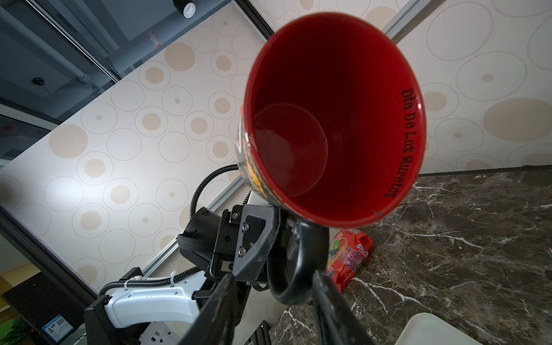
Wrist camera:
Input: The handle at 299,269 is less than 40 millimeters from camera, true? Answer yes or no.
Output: No.
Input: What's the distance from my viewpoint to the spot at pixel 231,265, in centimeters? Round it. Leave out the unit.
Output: 20
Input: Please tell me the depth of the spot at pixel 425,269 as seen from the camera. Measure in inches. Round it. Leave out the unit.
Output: 17
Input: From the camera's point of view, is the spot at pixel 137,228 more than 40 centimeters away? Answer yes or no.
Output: Yes.
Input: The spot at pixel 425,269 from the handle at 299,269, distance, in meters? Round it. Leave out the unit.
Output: 0.48
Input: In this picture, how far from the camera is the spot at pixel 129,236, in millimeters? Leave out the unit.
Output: 639
